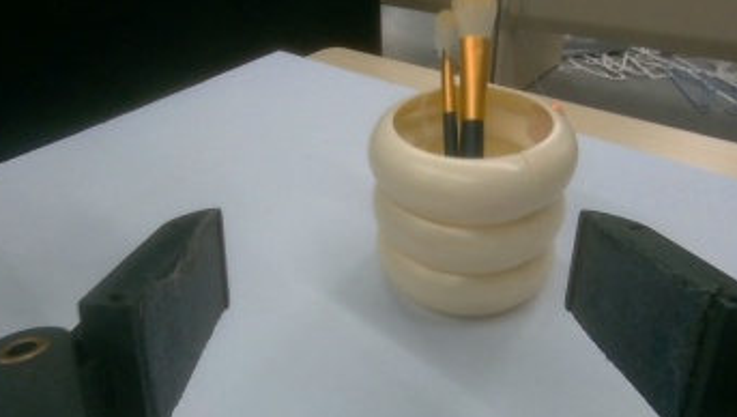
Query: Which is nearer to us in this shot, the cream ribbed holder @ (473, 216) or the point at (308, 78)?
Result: the cream ribbed holder @ (473, 216)
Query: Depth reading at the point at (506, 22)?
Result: 63.6 inches
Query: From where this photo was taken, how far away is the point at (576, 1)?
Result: 57.4 inches
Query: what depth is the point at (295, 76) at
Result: 21.5 inches
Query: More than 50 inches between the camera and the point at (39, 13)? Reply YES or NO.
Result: NO
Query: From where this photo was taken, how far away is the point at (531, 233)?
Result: 9.0 inches
